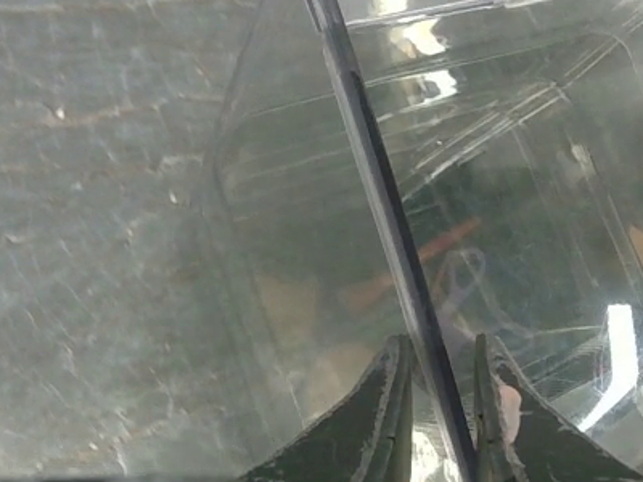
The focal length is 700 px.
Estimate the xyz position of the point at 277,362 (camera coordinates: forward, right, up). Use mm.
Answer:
(447, -26, -76)

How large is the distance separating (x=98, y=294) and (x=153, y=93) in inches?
5.12

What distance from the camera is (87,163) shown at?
44.6 cm

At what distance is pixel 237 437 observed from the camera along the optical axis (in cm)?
43.5

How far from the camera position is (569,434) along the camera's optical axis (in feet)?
0.281

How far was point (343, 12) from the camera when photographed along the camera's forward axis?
15.8cm

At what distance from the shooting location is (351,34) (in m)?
0.161

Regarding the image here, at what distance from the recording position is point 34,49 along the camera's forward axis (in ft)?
1.484

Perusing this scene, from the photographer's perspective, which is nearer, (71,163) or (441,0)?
(441,0)

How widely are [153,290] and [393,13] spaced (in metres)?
0.311

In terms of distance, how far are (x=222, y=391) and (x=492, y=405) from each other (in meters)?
0.355

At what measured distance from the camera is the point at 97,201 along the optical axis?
1.454ft

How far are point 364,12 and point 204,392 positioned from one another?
320 millimetres

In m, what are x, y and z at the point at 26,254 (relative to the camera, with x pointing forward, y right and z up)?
(0.428, -0.163, -0.008)

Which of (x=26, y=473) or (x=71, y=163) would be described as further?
(x=71, y=163)

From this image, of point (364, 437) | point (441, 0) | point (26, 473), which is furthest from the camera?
point (26, 473)

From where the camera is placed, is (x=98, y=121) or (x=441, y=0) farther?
(x=98, y=121)

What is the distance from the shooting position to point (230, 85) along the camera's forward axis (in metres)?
0.475

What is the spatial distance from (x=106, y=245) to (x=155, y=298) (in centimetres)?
4.1

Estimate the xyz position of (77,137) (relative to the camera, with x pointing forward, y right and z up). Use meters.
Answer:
(0.448, -0.141, 0.061)

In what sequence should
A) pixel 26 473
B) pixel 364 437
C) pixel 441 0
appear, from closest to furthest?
pixel 364 437 < pixel 441 0 < pixel 26 473

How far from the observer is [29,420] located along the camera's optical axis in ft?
1.348

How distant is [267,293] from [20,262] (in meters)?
0.137
